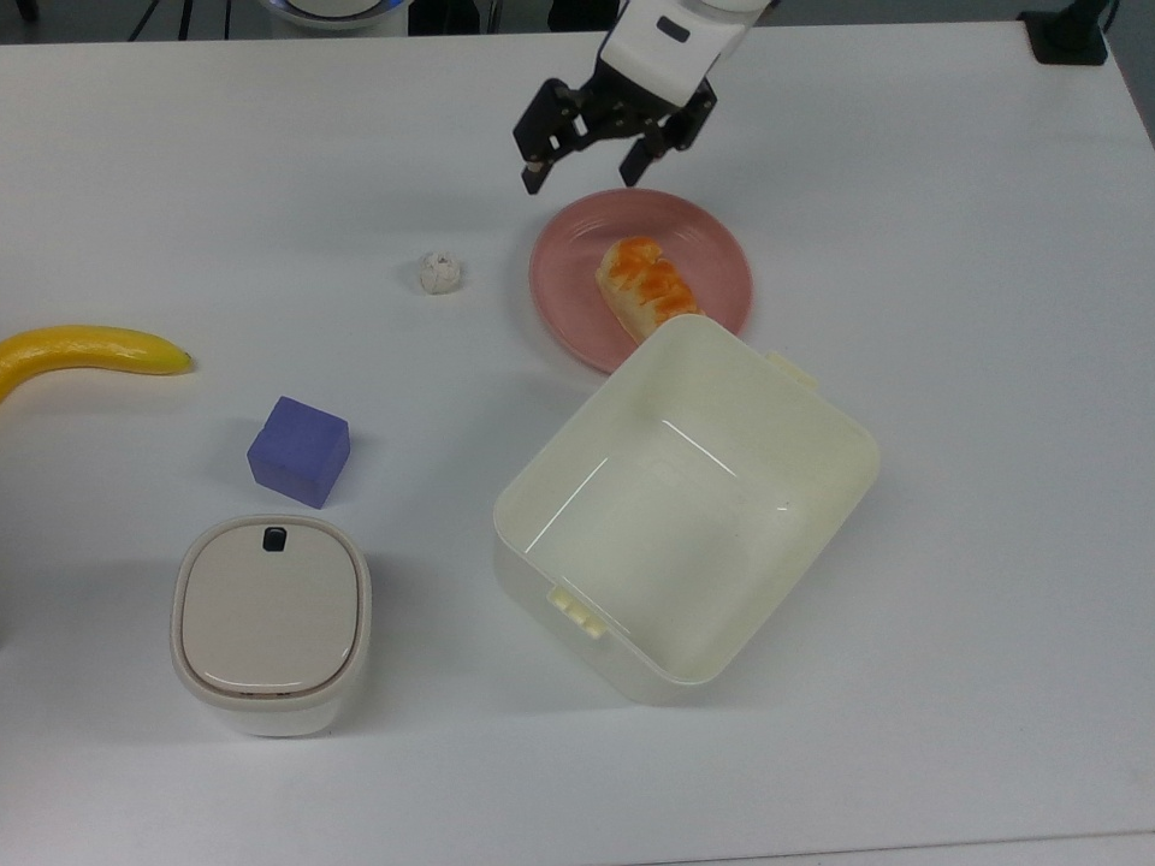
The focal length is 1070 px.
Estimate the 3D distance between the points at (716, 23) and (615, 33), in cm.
6.6
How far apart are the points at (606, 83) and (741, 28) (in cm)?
10.4
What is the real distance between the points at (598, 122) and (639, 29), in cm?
12.6
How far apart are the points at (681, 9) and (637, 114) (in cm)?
12.7
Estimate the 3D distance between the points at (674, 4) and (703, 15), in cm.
2.0
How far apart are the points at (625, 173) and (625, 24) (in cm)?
22.8
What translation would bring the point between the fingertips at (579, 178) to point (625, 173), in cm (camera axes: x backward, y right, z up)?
-1.5, 4.0, 0.7
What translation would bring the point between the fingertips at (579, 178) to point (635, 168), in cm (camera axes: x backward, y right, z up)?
0.0, 4.6, 0.8
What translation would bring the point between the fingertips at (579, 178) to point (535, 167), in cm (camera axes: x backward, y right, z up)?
4.4, -4.0, -0.2
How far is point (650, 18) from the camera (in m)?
0.673
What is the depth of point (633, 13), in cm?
67.3
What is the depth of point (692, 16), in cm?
67.6
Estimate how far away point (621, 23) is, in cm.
67.1
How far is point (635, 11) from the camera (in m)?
0.673
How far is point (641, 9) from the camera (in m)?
0.674
